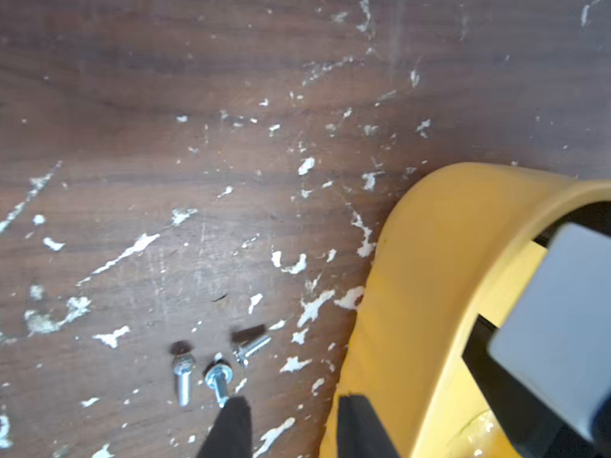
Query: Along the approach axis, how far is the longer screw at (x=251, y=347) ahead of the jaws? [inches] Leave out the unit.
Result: 2.6
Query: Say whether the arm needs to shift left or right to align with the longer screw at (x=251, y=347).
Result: left
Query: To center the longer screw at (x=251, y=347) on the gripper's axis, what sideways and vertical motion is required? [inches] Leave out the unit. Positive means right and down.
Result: (-0.6, 1.9)
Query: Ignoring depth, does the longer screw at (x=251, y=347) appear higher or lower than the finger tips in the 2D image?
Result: higher
